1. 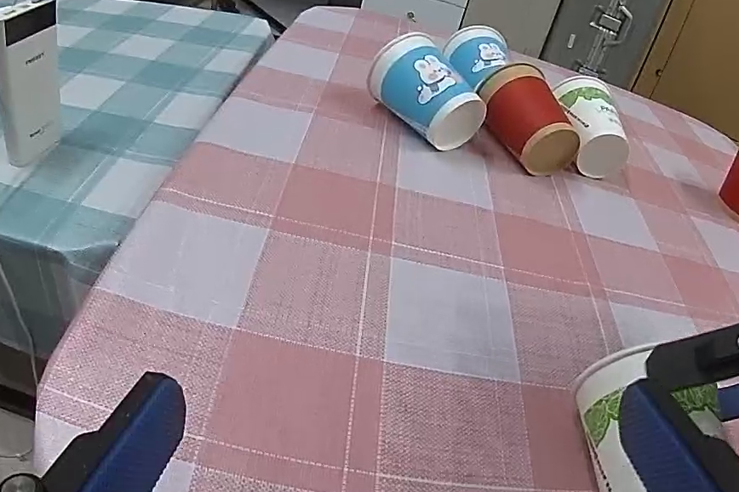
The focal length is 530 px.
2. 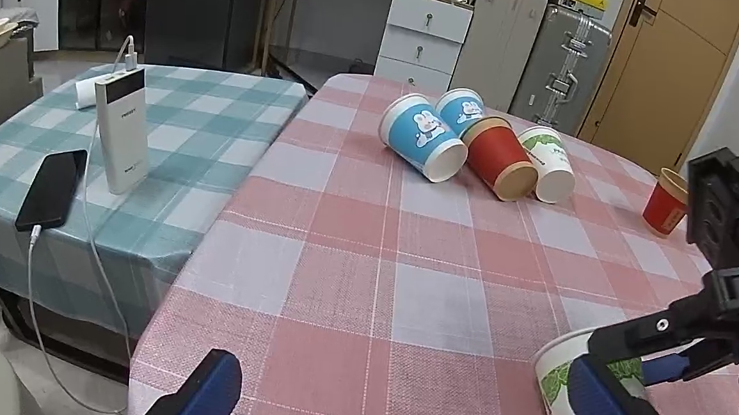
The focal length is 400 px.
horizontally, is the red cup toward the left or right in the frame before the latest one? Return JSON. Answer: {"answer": "right"}
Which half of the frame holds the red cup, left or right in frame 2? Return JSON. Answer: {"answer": "right"}
